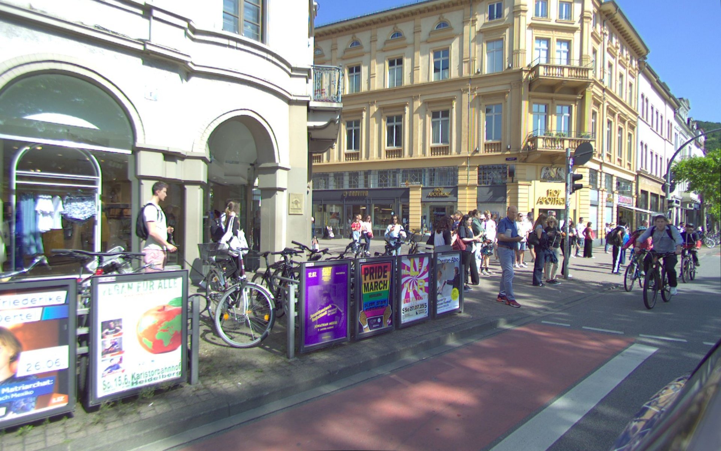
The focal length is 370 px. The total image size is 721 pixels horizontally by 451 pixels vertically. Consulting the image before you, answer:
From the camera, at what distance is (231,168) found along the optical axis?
43.2ft

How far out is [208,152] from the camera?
9143 mm

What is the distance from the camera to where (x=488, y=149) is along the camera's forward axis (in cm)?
2430

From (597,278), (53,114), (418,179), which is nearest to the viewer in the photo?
(53,114)

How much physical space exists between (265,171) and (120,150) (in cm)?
314

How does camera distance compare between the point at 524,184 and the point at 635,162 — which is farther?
the point at 635,162

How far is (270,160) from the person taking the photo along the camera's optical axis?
30.6ft

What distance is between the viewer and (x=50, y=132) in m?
7.36

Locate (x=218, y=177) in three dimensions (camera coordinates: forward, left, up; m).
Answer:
(12.79, 4.69, 1.44)

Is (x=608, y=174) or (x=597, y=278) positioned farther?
(x=608, y=174)

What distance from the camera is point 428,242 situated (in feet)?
24.0

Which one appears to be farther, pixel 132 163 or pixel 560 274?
pixel 560 274

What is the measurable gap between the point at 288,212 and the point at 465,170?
57.8ft

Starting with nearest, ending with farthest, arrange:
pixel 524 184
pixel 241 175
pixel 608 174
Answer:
pixel 241 175 < pixel 524 184 < pixel 608 174

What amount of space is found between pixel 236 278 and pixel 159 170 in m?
2.76

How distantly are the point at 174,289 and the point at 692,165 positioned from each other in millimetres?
37093

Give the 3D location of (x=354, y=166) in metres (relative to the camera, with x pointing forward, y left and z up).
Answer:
(28.31, 0.08, 4.01)

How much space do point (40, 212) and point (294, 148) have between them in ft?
17.9

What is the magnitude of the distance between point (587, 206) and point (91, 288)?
2595 cm

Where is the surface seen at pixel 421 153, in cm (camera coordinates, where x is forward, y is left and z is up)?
(2604, -458, 455)

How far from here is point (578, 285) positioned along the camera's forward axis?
915 cm

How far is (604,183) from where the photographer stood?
25949 mm

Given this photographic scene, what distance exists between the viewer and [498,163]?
24175 mm
